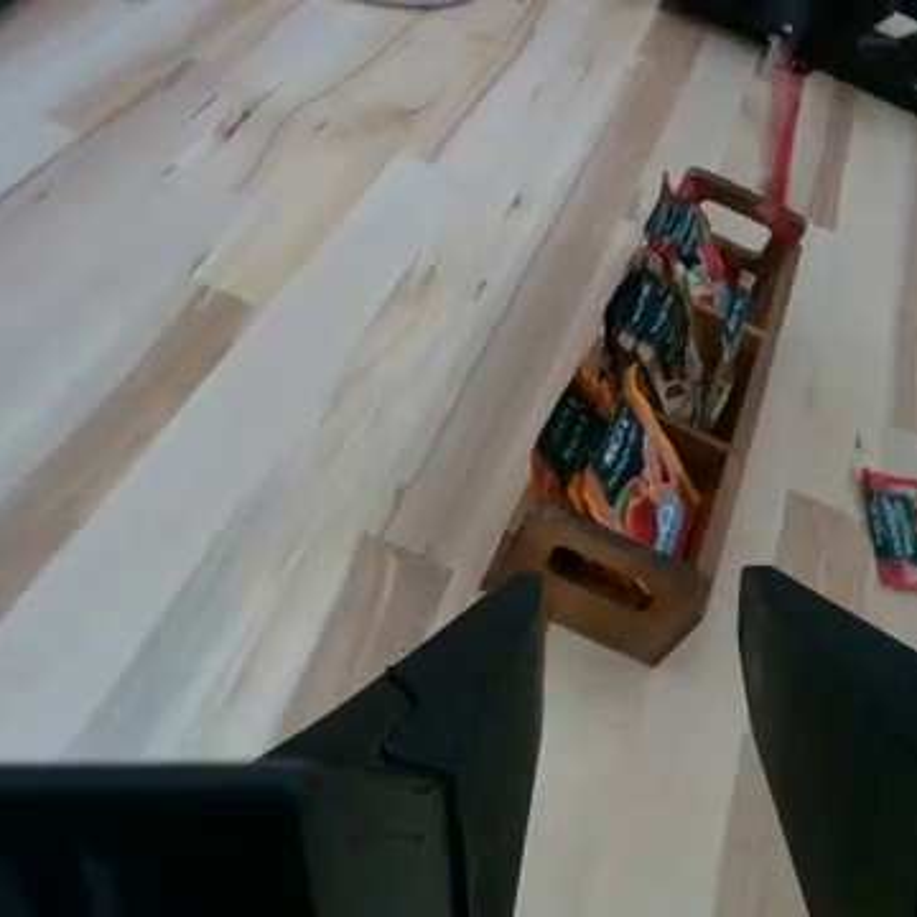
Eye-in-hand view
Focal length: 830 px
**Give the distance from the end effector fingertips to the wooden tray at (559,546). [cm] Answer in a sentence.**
I estimate 18.2 centimetres.

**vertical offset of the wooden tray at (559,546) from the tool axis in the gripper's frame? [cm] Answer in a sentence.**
Go 7.0 centimetres down.

